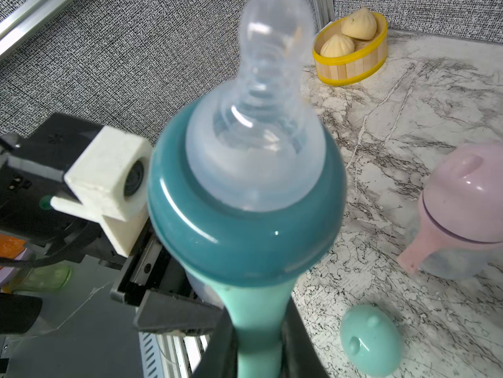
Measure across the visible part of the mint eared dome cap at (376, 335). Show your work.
True size ≈ 6.5 cm
Edges: (348, 358), (393, 323)
Size in the image = sqrt((393 - 348)^2 + (358 - 323)^2) = 57 px
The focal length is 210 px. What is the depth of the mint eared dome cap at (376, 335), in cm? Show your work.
Depth = focal length * true size / size in the image = 210 * 6.5 / 57 = 23.9 cm
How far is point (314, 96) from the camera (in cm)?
54.7
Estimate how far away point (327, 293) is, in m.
0.314
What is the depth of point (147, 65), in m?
0.560
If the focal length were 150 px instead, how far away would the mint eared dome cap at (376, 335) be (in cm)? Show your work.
Depth = focal length * true size / size in the image = 150 * 6.5 / 57 = 17.1 cm
